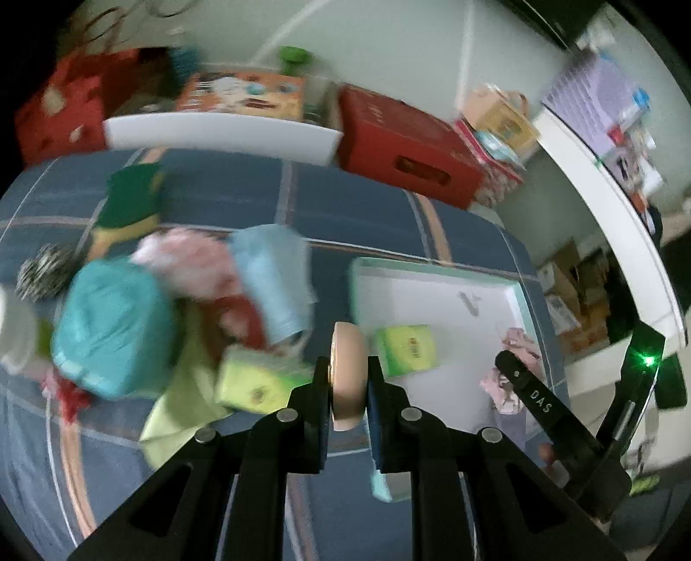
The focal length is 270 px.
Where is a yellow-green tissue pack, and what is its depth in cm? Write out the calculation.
Location: (408, 351)
Edge pixels: (400, 326), (410, 373)
Apparent span = √((410 − 400)² + (373 − 326)²) = 48 px
Real span ≈ 4.5 cm
Distance from the camera = focal length × real span ÷ apparent span = 270 × 4.5 ÷ 48 = 25.3 cm
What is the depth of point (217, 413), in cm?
17.1
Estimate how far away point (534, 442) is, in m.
0.271
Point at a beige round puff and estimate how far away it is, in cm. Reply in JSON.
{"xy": [346, 367], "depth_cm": 10.1}
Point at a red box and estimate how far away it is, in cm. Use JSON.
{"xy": [406, 151], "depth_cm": 44.7}
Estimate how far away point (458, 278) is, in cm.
32.4
